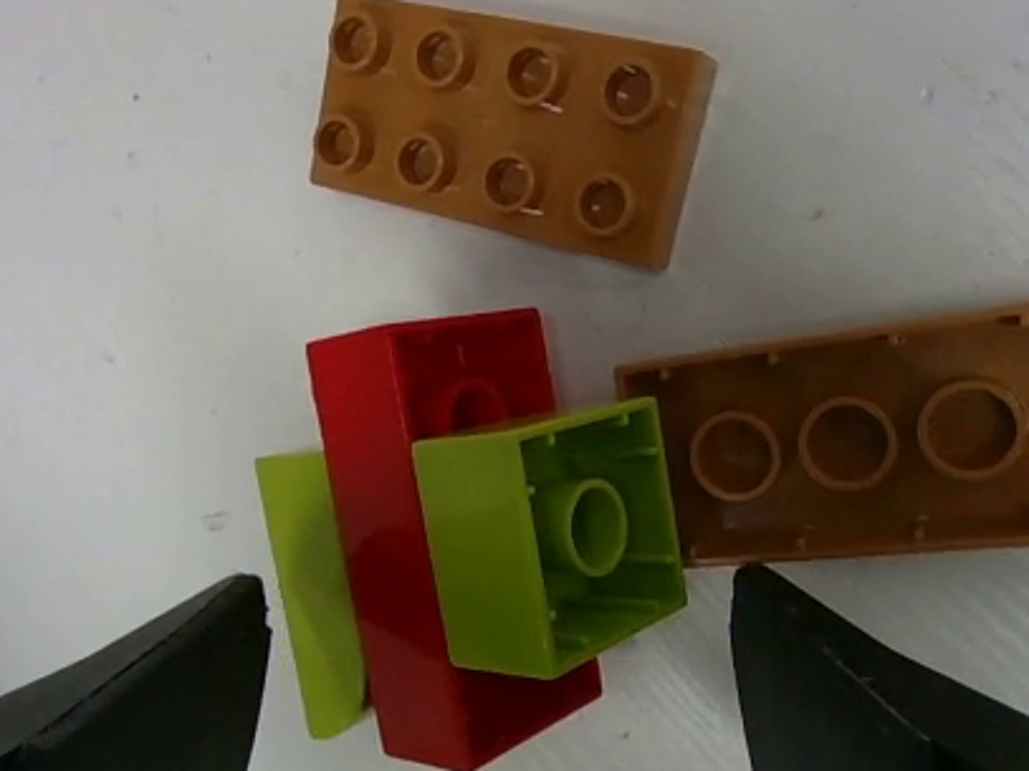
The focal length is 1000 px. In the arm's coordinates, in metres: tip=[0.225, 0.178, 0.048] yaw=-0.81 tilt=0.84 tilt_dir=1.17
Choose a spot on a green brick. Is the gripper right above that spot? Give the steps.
Green brick: pixel (554, 544)
Spot straight below the gripper: (498, 593)
Offset right in the image ≈ 0.015 m
Offset up in the image ≈ 0.011 m
Image right, in the arm's axes = (cos(yaw), sin(yaw)) = (cos(-0.81), sin(-0.81)) = (0.689, -0.724)
Image up, in the arm's axes = (-sin(yaw), cos(yaw)) = (0.724, 0.689)
Move = offset right × image right + offset up × image up = 0.015 × (0.689, -0.724) + 0.011 × (0.724, 0.689) = (0.018, -0.003) m
Target = tip + move = (0.225, 0.178) + (0.018, -0.003) = (0.243, 0.175) m
Length of the move = √(0.018² + (-0.003)²) = 0.018 m
Lined up (within 0.02 m)? 0.018 < 0.02, so yes
